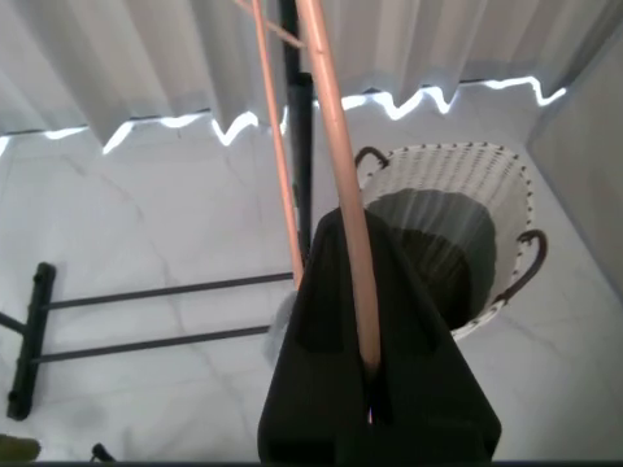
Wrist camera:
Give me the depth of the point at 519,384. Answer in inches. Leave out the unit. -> 40.1
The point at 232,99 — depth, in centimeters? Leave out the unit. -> 131.9
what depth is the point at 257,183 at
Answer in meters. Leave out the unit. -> 1.316
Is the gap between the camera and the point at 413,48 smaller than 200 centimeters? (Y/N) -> Y
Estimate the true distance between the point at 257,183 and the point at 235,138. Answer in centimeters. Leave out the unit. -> 20.0
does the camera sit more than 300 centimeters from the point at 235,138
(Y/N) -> N
